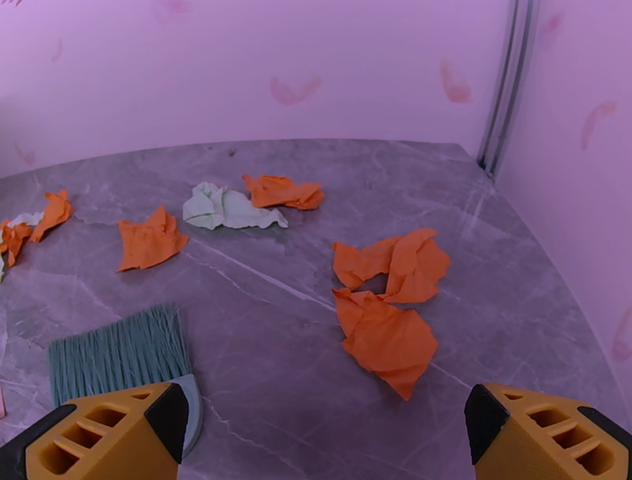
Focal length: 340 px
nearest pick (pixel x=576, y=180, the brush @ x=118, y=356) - the brush @ x=118, y=356
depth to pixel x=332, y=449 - 16 centimetres
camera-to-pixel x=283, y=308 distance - 24 centimetres
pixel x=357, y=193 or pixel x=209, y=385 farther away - pixel x=357, y=193
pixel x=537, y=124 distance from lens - 36 centimetres
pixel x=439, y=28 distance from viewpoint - 35 centimetres
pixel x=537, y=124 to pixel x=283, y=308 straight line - 40 centimetres
